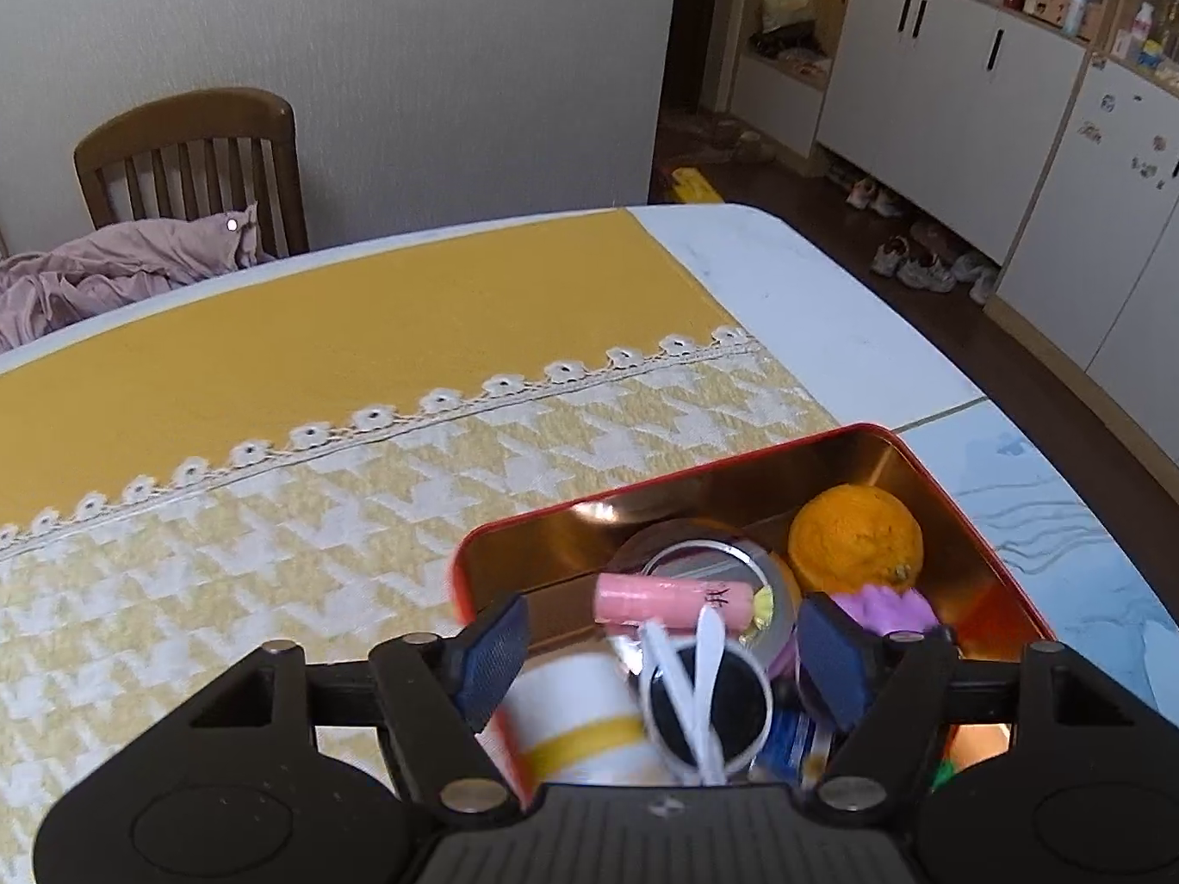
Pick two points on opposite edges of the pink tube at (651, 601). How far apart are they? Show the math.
True size ~ 5.4 cm
Endpoints: (594, 598), (752, 609)
Size in pixels = sqrt((752 - 594)**2 + (609 - 598)**2) = 158 px
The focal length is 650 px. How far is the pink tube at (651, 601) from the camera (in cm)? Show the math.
Depth = focal length * true size / size in pixels = 650 * 5.4 / 158 = 22.2 cm
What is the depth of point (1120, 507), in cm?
140.8
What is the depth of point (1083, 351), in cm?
163.7
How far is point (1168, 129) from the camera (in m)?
1.147
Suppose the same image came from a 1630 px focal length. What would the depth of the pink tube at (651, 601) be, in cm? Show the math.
Depth = focal length * true size / size in pixels = 1630 * 5.4 / 158 = 55.7 cm
